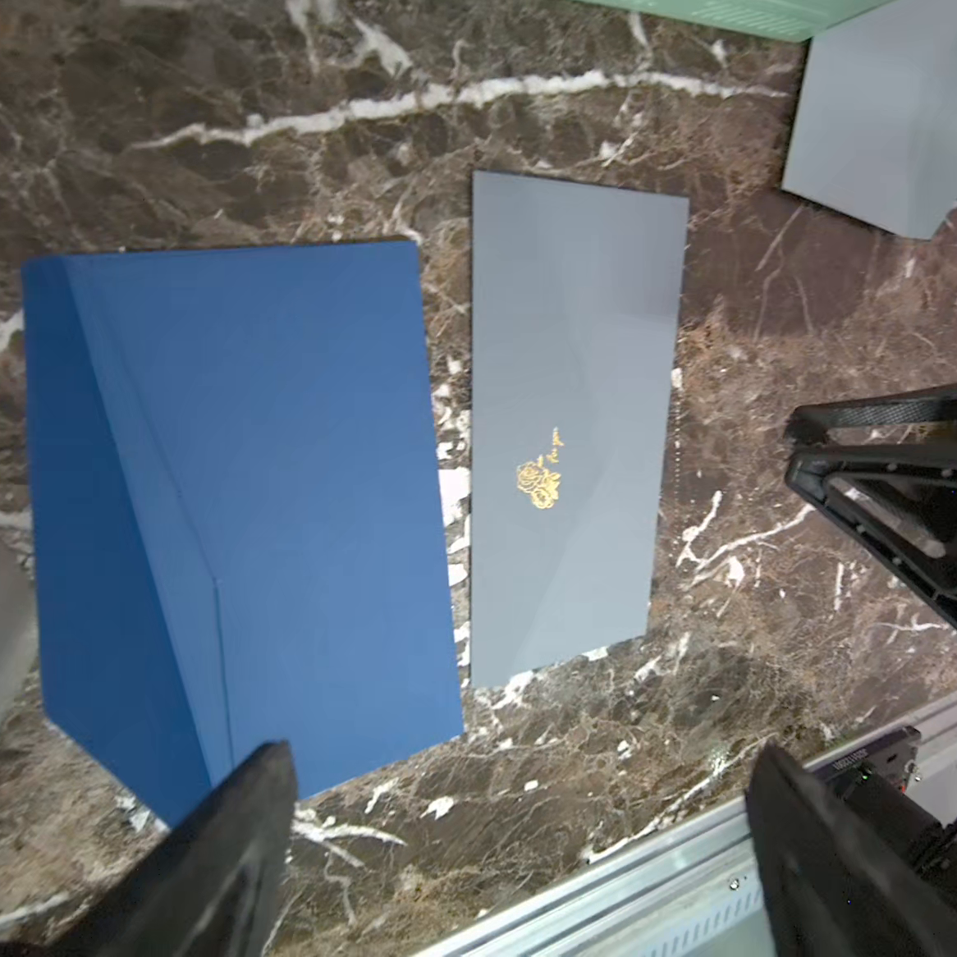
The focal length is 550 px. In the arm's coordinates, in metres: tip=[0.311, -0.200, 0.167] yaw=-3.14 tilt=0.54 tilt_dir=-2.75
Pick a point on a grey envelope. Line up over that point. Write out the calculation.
Grey envelope: at (569, 432)
Going straight down, the gripper lands at: (340, 501)
Offset right in the picture ≈ 0.105 m
Offset up in the picture ≈ 0.016 m
Picture right, in the arm's axes = (cos(yaw), sin(yaw)) = (cos(-3.14), sin(-3.14)) = (-1.000, -0.002)
Picture up, in the arm's axes = (-sin(yaw), cos(yaw)) = (0.002, -1.000)
Move = offset right × picture right + offset up × picture up = 0.105 × (-1.000, -0.002) + 0.016 × (0.002, -1.000) = (-0.105, -0.016) m
Target = tip + move = (0.311, -0.200) + (-0.105, -0.016) = (0.206, -0.216) m
Length of the move = √((-0.105)² + (-0.016)²) = 0.106 m
Already lined up (within 0.02 m)? 0.106 ≥ 0.02, so no
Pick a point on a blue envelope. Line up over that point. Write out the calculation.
Blue envelope: at (245, 500)
Going straight down, the gripper lands at: (340, 501)
Offset right in the picture ≈ -0.034 m
Offset up in the picture ≈ 0.006 m
Picture right, in the arm's axes = (cos(yaw), sin(yaw)) = (cos(-3.14), sin(-3.14)) = (-1.000, -0.002)
Picture up, in the arm's axes = (-sin(yaw), cos(yaw)) = (0.002, -1.000)
Move = offset right × picture right + offset up × picture up = -0.034 × (-1.000, -0.002) + 0.006 × (0.002, -1.000) = (0.034, -0.006) m
Target = tip + move = (0.311, -0.200) + (0.034, -0.006) = (0.345, -0.206) m
Length of the move = √(0.034² + (-0.006)²) = 0.035 m
Already lined up (within 0.02 m)? 0.035 ≥ 0.02, so no
